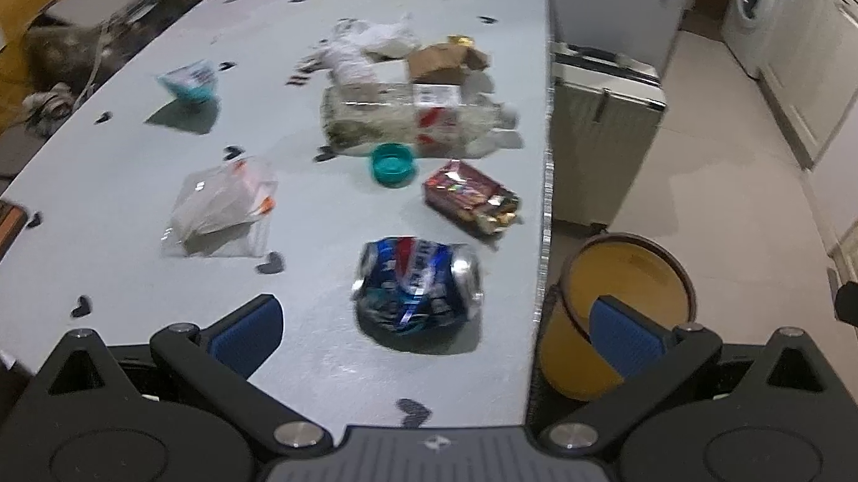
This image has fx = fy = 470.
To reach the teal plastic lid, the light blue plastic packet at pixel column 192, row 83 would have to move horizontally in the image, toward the right.
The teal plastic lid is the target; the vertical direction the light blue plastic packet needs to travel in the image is down.
